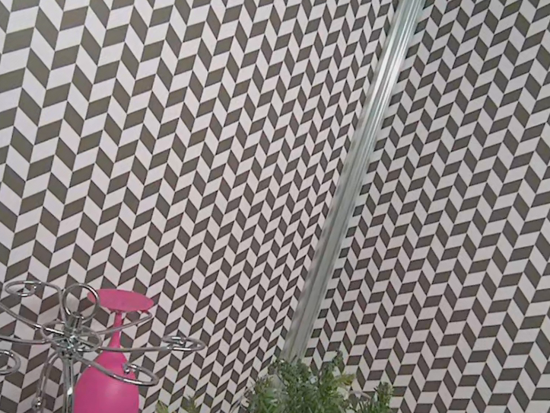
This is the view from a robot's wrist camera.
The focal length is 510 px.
Is the spot at pixel [275, 13] further back in the scene than the spot at pixel [280, 267]? Return JSON. -> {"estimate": false}
What's the as-the-crow-flies distance from the spot at pixel [275, 13] to the spot at pixel [411, 232]? (in millimeters) Return JSON. -> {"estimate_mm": 398}
Find the depth of the spot at pixel [217, 49]. (in millimeters) Return JSON. -> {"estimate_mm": 701}
what is distance of the spot at pixel [411, 232] to the camera
(in millimeters) Return JSON. -> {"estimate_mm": 878}
What's the depth of the spot at pixel [285, 241] in this frame? (in millimeters) Return JSON. -> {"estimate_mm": 914}
Find the distance between the spot at pixel [87, 43] and the camera. (in millimeters) Return JSON. -> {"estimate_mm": 571}
